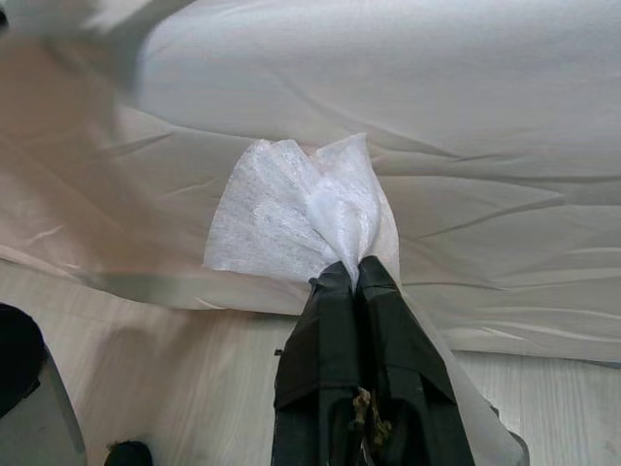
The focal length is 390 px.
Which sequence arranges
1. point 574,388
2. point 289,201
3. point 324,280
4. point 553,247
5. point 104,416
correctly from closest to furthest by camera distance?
point 324,280, point 289,201, point 553,247, point 574,388, point 104,416

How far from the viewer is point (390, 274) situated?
109 mm

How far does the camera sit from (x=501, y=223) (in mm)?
235

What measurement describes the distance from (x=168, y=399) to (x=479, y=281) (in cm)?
46.5

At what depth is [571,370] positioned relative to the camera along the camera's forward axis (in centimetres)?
46.5

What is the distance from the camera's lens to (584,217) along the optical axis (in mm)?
215

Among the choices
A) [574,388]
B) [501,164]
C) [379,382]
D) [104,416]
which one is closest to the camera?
[379,382]

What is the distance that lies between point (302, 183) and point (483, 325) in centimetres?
36.3

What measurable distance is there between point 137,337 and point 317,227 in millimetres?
583

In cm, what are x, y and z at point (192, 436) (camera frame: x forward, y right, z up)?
(53.3, -16.1, -28.2)

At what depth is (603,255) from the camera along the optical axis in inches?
9.48

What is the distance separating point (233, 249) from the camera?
12.9 centimetres

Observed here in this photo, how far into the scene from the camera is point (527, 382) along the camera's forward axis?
1.531ft

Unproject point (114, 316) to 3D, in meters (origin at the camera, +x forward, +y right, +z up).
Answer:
(0.624, -0.311, -0.140)

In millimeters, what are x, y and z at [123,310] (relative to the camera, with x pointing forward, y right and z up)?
(624, -298, -129)

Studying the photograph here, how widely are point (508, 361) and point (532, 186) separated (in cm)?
35.2

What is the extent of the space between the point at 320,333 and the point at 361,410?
14mm

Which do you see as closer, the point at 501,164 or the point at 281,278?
the point at 281,278

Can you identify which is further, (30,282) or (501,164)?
(30,282)

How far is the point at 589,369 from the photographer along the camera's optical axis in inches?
18.22

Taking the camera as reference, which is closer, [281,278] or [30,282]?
[281,278]

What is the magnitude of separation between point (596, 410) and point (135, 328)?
2.041 ft

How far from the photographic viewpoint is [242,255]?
0.414 feet
